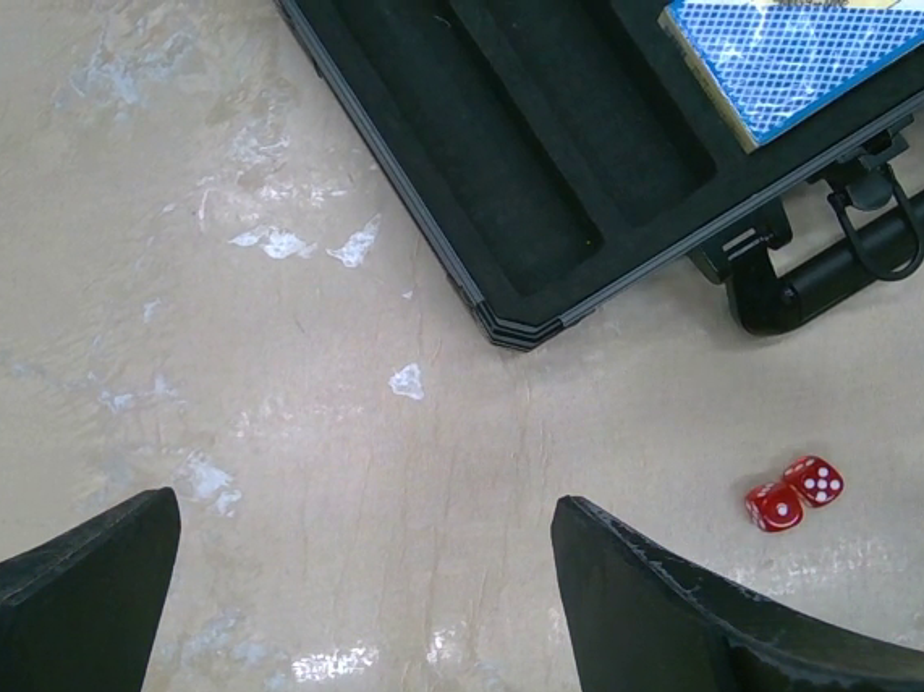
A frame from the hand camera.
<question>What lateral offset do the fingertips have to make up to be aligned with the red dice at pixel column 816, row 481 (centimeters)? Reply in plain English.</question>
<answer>For the red dice at pixel column 816, row 481: 19.1 cm to the right.</answer>
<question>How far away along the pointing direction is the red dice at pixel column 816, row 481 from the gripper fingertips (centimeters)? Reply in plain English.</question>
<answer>Something like 9.4 cm.</answer>
